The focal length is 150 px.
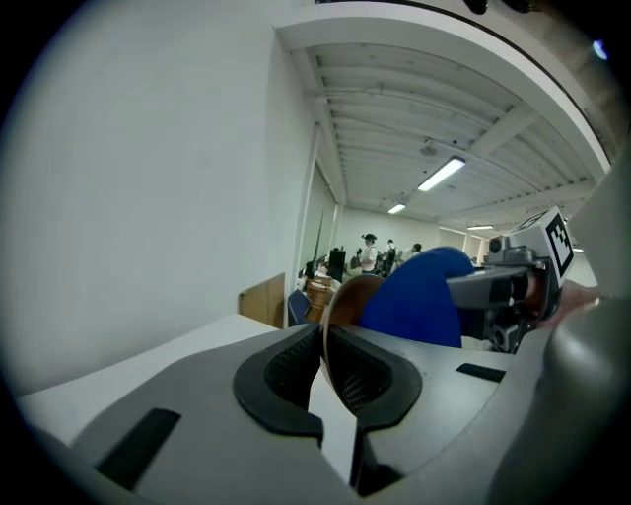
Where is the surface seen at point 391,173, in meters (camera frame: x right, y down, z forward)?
(1.483, -1.599, 2.662)

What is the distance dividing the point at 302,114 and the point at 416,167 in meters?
2.206

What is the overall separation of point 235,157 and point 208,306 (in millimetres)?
722

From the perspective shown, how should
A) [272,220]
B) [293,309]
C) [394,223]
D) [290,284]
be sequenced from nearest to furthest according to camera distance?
[272,220], [293,309], [290,284], [394,223]

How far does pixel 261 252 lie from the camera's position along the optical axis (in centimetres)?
99.6

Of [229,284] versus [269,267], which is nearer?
[229,284]

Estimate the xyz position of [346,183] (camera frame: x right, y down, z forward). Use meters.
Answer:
(0.741, -1.828, 3.796)

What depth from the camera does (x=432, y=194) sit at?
3.062 metres

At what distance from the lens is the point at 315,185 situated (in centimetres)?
253.4

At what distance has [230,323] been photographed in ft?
1.596

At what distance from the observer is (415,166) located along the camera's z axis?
7.089 feet

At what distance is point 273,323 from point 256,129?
4.838ft

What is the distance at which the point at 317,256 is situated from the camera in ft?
12.424

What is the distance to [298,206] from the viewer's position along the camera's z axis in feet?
4.970

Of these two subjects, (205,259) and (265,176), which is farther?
(265,176)

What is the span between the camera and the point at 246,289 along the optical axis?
883 mm

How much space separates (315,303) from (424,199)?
12.974 ft

